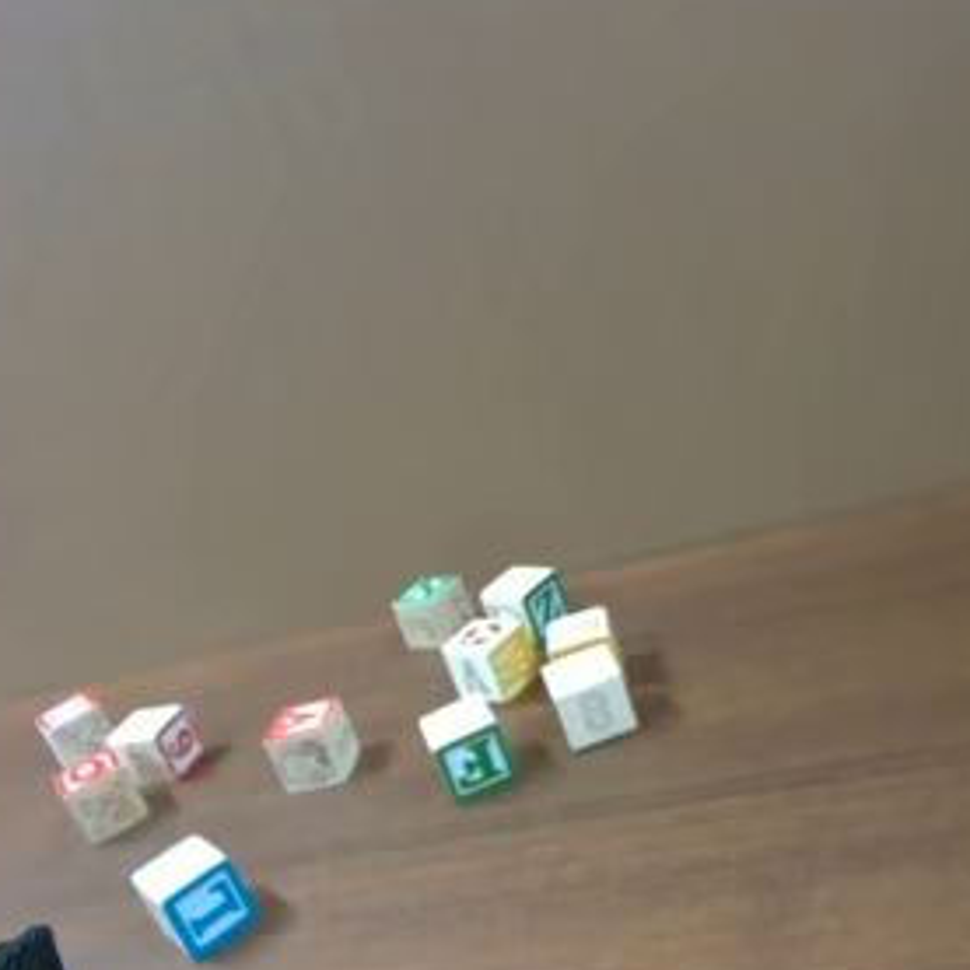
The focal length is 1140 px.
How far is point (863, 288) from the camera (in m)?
0.560
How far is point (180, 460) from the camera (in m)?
0.643
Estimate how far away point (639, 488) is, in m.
0.622
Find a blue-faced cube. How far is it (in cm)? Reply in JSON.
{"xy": [197, 891], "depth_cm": 42.6}
